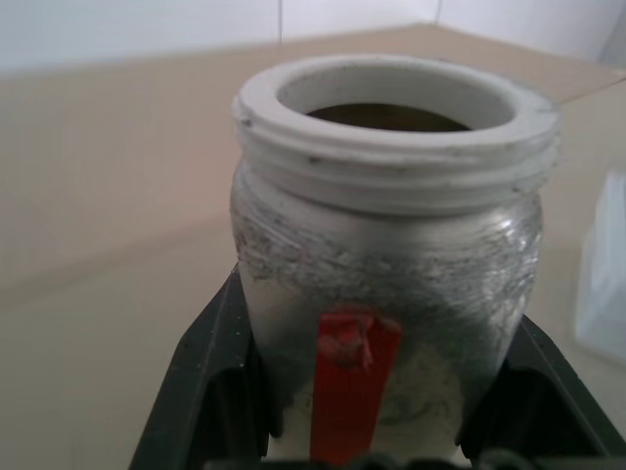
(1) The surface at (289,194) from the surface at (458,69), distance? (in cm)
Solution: They're about 3.4 centimeters apart.
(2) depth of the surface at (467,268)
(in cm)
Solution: Depth: 5.2 centimeters.
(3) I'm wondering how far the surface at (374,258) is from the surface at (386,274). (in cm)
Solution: Looks like 0.3 centimeters.
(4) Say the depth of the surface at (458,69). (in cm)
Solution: Approximately 6.0 centimeters.
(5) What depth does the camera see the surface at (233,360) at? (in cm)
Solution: The surface at (233,360) sits about 6.0 centimeters away.
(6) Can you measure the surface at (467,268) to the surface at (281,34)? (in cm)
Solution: It's about 69.7 centimeters.
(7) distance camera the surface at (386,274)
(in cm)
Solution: 5.2 centimeters from the camera.
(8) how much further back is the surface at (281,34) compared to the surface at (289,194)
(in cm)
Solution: Just about 59.9 centimeters.
